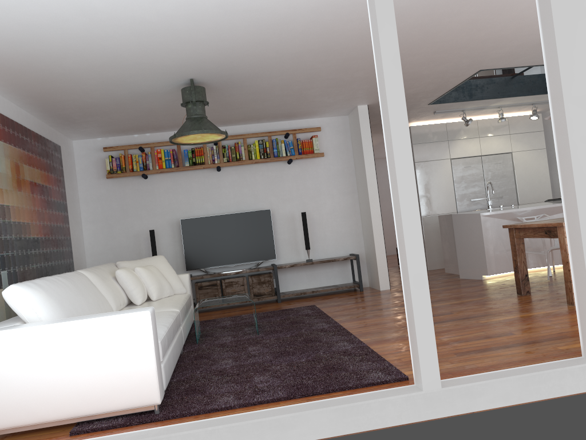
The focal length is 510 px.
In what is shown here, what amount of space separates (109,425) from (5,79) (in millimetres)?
3136

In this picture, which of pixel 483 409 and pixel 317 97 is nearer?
pixel 483 409

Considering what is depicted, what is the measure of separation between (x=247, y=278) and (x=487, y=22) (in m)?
4.40

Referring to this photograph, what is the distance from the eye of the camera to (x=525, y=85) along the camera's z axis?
24.6ft

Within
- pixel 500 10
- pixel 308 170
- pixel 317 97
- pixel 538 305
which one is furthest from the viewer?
pixel 308 170

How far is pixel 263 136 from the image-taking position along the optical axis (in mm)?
7096

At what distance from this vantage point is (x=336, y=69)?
16.8 feet

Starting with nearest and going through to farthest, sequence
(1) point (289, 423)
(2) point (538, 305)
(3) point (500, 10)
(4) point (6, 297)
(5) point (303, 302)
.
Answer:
(1) point (289, 423)
(4) point (6, 297)
(3) point (500, 10)
(2) point (538, 305)
(5) point (303, 302)

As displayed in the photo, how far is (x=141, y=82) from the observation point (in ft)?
15.8

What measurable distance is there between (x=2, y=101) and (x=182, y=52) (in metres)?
1.89

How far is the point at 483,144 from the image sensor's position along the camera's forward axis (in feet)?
28.5

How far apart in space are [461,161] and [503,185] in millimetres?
852

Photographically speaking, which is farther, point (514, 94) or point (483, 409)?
point (514, 94)

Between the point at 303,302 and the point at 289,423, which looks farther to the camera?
the point at 303,302

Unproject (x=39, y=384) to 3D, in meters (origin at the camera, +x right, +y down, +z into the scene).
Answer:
(-1.37, 0.89, 2.75)

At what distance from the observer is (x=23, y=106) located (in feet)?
16.7

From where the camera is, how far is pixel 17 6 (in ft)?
10.2

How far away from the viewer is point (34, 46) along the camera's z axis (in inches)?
146

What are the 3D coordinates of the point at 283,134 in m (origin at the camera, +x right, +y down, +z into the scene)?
(-0.13, -1.20, 7.15)

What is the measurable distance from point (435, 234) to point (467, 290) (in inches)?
104

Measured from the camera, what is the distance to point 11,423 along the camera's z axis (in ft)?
8.94

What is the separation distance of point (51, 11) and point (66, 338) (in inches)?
80.4

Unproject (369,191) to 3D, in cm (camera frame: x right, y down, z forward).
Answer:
(104, -39, 684)
